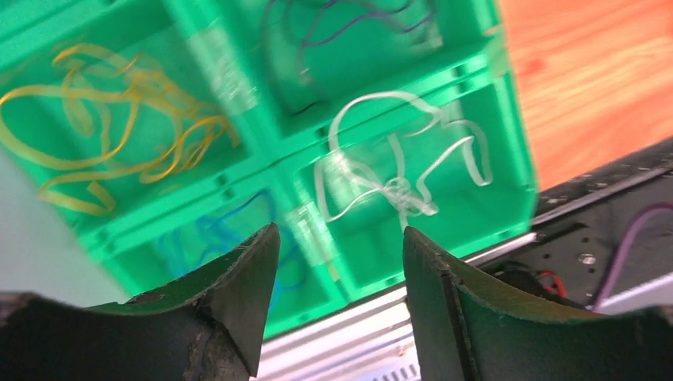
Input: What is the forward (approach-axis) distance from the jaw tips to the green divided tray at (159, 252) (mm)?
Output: 74 mm
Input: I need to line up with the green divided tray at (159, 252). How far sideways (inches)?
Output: left 6.5 in
